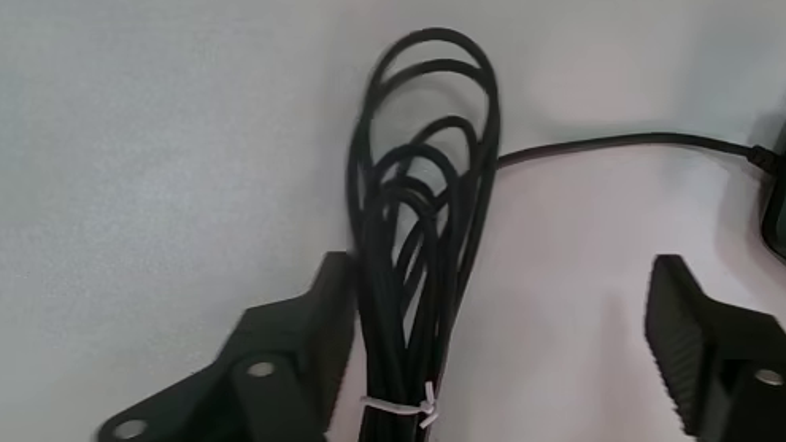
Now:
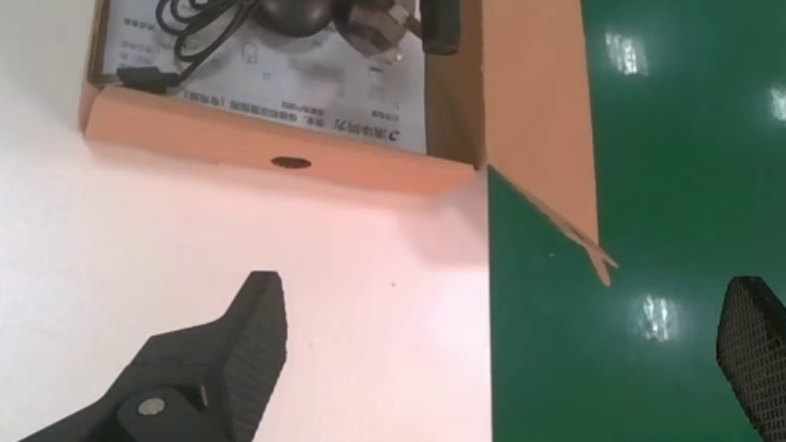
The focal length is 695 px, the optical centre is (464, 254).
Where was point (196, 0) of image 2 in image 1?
out of view
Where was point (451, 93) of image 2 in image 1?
out of view
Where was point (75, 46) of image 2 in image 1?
out of view
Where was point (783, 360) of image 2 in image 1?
on the gripper
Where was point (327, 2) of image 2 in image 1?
out of view
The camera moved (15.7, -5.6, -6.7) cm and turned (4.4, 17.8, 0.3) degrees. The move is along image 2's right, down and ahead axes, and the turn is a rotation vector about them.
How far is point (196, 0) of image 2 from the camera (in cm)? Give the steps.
In image 1: out of view, so can't triangulate
Depth by eye: about 33.5 cm
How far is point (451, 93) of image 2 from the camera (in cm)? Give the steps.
In image 1: out of view, so can't triangulate
Depth by eye: about 36.6 cm
